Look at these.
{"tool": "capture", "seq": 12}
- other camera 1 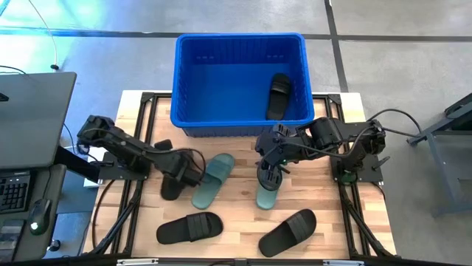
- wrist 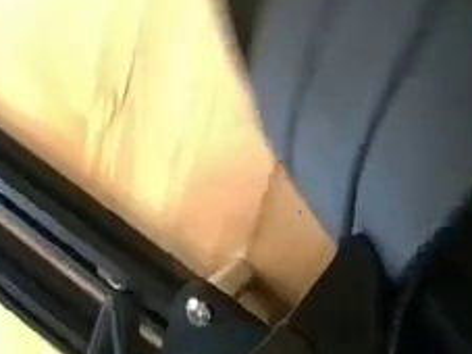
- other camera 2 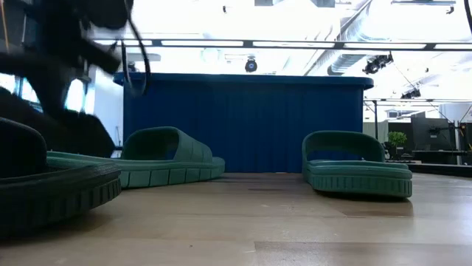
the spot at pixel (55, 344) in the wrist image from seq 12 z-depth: 0.29 m
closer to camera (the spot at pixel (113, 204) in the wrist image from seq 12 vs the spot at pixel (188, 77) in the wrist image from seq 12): the spot at pixel (188, 77) in the wrist image from seq 12
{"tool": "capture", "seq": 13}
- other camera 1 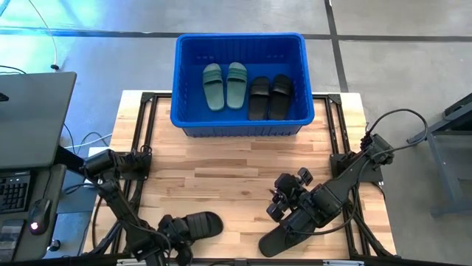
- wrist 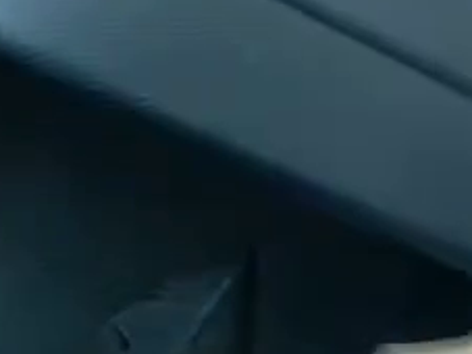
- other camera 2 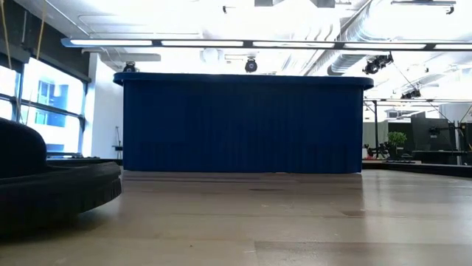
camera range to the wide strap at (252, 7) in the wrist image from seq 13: 0.10 m
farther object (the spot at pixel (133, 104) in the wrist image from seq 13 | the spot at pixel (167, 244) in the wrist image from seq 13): the spot at pixel (167, 244) in the wrist image from seq 13
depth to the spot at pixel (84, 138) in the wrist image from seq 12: 0.25 m
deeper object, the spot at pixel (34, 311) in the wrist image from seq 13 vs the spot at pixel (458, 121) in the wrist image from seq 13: the spot at pixel (34, 311) in the wrist image from seq 13
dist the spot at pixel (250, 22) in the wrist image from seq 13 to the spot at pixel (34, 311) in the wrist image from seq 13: 0.07 m
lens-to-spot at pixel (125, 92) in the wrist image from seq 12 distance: 0.23 m
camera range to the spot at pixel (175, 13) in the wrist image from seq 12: 0.20 m
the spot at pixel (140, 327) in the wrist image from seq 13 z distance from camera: 0.08 m
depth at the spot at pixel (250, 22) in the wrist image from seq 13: 0.10 m
